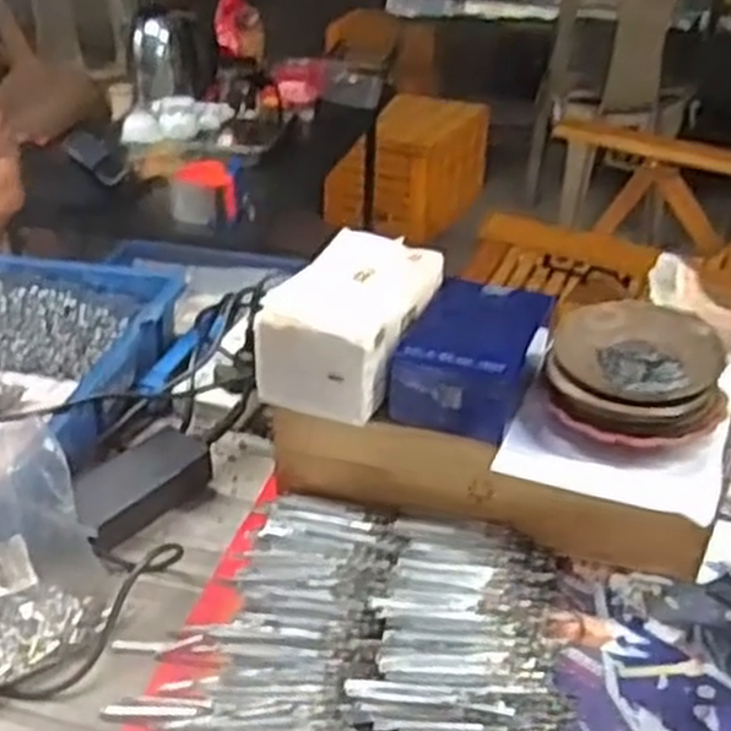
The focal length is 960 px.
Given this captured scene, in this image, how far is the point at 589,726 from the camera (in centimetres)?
61.2

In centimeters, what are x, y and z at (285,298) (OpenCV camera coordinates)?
(-6.2, -4.7, 72.7)

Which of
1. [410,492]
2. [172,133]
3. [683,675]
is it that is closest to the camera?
[683,675]

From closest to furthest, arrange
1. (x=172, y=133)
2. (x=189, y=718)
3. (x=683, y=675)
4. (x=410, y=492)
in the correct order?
(x=189, y=718)
(x=683, y=675)
(x=410, y=492)
(x=172, y=133)

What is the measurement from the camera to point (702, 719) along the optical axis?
0.625 meters

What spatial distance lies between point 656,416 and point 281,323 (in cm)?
27.4

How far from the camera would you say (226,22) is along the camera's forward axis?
2126 mm

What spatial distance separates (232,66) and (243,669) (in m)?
1.389

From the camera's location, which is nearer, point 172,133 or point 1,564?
point 1,564

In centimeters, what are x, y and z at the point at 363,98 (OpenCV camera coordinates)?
(-1.3, -55.3, 214.9)

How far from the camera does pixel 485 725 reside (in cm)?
59.8

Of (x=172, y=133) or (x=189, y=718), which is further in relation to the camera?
(x=172, y=133)

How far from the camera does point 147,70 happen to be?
1.968m

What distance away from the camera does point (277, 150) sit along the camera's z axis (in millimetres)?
1822

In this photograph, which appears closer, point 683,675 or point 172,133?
point 683,675

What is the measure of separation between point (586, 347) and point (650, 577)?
0.181m

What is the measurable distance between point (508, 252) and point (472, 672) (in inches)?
53.18

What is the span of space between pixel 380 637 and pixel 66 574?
234 millimetres

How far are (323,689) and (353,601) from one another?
7.1 centimetres

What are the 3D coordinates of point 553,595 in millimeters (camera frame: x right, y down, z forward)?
(137, 171, 707)

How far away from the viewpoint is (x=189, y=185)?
151.4 centimetres

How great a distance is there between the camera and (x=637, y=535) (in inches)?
29.29

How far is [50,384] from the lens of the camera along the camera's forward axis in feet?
3.052
